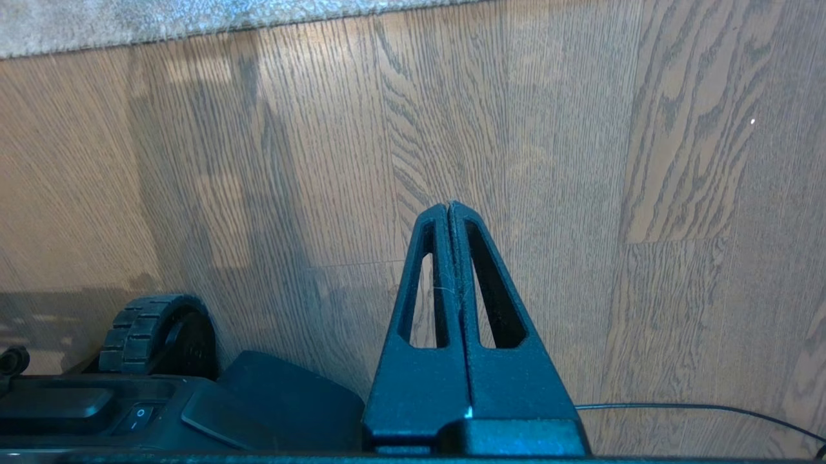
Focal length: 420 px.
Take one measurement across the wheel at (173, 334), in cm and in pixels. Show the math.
Real size ≈ 12.9 cm
Opposite edges: (108, 331), (214, 337)
Size in the image = √((214 − 108)² + (337 − 331)²) = 106 px
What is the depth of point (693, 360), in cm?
54.7
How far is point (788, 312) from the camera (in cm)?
51.9
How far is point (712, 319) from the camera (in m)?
0.52
